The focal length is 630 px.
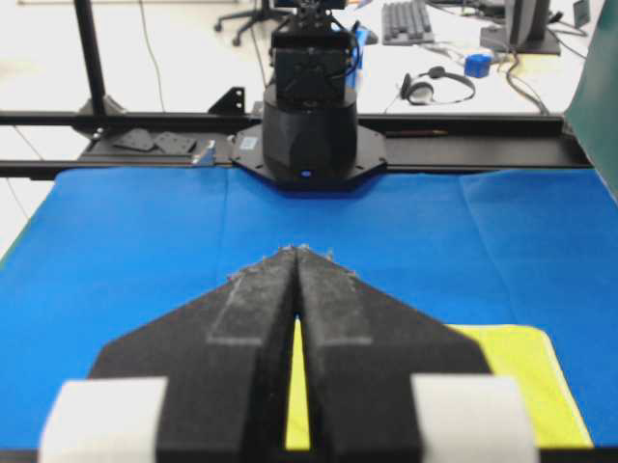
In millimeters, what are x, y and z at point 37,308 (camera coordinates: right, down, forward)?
(-257, 65, 601)

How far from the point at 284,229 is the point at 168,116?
0.352m

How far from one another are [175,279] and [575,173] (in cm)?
56.4

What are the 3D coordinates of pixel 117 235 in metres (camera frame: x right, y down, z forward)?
(-0.214, -0.005, 0.714)

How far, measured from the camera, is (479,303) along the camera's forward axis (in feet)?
2.009

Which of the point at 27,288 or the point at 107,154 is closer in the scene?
the point at 27,288

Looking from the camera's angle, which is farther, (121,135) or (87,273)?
(121,135)

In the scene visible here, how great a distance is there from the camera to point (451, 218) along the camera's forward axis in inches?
29.59

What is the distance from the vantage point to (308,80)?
71.6 cm

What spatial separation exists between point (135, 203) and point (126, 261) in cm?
13.0

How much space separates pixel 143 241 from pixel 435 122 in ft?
1.638

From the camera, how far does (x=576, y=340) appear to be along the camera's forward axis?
567mm

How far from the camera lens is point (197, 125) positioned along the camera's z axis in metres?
0.969

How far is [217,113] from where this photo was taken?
38.48 inches

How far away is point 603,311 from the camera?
1.985 ft

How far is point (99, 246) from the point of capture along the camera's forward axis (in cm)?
69.4

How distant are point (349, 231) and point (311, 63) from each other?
0.193 meters

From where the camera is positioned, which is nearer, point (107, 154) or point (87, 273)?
point (87, 273)

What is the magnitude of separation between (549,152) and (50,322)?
707mm

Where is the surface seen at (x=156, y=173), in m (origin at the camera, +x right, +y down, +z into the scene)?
(-0.200, -0.091, 0.846)

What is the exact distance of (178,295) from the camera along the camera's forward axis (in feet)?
2.036
